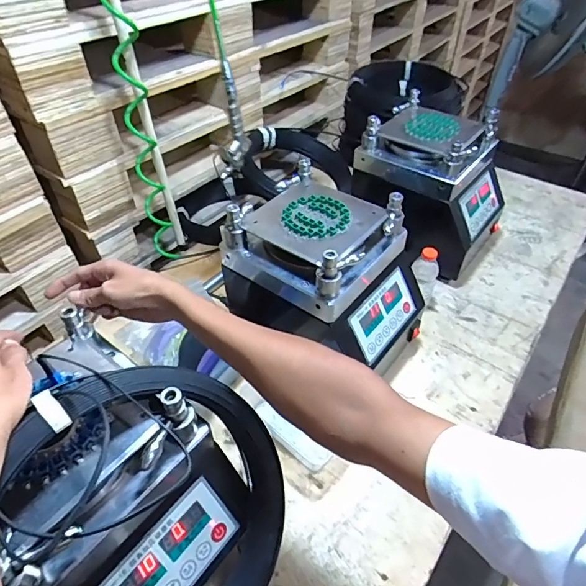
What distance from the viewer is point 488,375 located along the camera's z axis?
77.0 centimetres

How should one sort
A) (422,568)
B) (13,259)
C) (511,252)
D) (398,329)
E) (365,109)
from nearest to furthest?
(422,568), (398,329), (13,259), (511,252), (365,109)

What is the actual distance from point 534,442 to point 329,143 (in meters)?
1.051

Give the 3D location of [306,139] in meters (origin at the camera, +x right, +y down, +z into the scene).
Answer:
(0.041, -0.449, 1.239)

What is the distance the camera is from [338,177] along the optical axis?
125.3 cm

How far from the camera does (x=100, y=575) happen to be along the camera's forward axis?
15.48 inches

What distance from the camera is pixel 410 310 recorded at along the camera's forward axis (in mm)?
720

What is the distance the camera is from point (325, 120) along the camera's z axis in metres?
1.426

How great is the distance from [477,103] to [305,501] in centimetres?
253.6

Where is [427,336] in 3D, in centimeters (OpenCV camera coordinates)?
(26.6, 8.5, 83.7)

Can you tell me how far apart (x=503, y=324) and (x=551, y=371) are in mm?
1047

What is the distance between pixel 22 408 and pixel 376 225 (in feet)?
1.620

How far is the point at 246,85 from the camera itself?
1085 mm

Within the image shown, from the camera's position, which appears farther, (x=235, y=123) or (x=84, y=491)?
(x=235, y=123)

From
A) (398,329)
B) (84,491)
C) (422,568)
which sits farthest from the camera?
(398,329)

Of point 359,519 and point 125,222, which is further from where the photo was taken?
point 125,222

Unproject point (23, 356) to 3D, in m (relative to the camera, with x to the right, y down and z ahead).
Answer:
(-0.251, 0.059, 0.395)

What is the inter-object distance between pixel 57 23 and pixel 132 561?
2.645 feet

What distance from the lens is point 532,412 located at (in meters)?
1.230

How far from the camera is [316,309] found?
23.70 inches

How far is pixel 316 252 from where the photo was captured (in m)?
0.593

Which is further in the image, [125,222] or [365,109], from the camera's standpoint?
[365,109]

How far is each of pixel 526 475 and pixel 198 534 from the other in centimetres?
34.3
